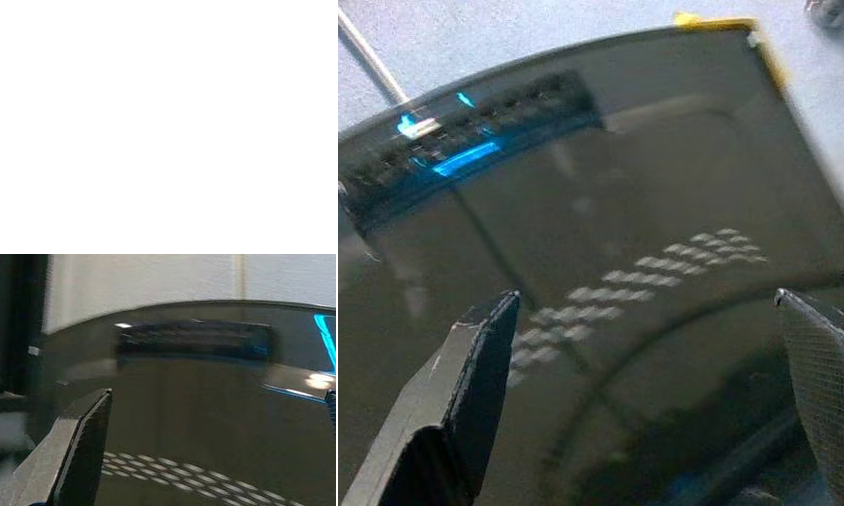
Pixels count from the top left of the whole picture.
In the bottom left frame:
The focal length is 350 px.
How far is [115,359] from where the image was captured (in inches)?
13.43

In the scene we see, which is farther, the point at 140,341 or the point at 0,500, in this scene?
the point at 140,341

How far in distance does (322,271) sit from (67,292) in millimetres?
434

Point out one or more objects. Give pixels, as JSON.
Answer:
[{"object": "lid", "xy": [201, 383]}]

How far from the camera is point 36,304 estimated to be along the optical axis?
0.622 m

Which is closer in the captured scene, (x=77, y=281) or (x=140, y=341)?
(x=140, y=341)

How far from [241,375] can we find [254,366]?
1.2 centimetres

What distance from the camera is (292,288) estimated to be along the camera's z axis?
15.70 inches

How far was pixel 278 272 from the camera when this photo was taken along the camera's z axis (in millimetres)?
409

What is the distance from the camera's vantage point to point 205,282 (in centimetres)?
47.2

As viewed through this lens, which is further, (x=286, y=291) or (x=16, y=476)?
(x=286, y=291)

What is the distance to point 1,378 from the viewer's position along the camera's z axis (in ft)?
1.959

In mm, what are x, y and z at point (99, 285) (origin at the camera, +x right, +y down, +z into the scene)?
(-116, -161, 583)

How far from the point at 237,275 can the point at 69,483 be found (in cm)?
41.4

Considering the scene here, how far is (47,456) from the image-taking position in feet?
0.257

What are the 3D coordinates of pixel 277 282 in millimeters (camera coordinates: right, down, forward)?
(134, -120, 410)

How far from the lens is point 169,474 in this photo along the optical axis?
12.34 inches
